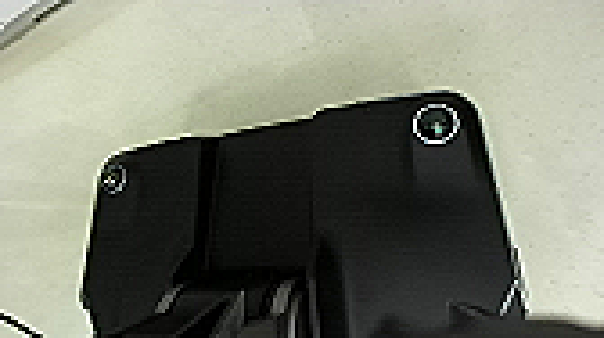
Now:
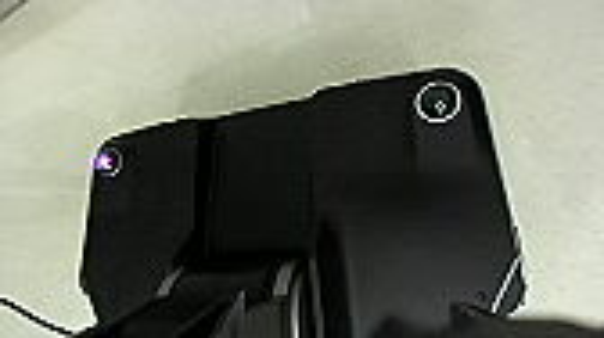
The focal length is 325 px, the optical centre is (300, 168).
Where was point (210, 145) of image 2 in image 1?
[212, 163]
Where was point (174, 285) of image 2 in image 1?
[174, 300]
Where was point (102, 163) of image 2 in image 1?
[106, 180]
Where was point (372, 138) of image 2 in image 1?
[371, 157]
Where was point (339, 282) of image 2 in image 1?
[338, 301]
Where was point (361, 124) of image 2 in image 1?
[360, 143]
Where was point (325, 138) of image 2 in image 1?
[325, 157]
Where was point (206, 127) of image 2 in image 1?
[208, 145]
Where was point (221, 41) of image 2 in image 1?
[225, 60]
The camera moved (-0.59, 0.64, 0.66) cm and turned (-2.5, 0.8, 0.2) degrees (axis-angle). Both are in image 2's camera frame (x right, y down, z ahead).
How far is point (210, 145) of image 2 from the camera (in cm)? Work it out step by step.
Same point in image 1: (212, 163)
Lens distortion: small
Corrected for the turn = (212, 163) rotated by (2.5, -0.8, -0.2) degrees = (207, 149)
Parallax in y = 149 - 145 = 4 px, too small to triangulate
Depth ≈ 54.6 cm
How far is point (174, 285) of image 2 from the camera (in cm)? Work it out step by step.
Same point in image 1: (174, 300)
Lens distortion: small
Corrected for the turn = (174, 300) rotated by (2.5, -0.8, -0.2) degrees = (171, 285)
Parallax in x = 171 - 174 = -3 px, too small to triangulate
Depth ≈ 38.5 cm
